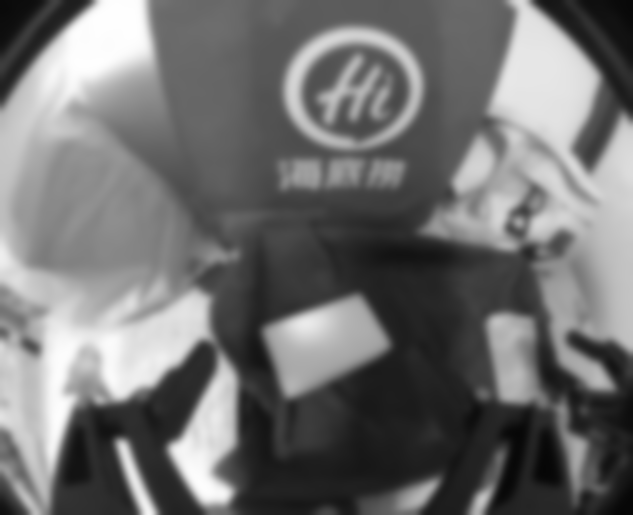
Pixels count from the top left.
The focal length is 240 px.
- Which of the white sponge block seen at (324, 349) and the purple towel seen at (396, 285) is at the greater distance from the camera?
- The purple towel.
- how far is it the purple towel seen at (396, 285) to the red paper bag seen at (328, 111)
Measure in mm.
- 163 mm.
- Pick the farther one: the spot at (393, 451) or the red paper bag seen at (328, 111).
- The spot at (393, 451).
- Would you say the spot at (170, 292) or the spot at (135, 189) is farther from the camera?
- The spot at (170, 292).
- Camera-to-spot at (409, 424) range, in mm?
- 160 mm.
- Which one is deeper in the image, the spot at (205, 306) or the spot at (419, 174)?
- The spot at (205, 306).
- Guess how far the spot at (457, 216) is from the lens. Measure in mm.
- 251 mm.
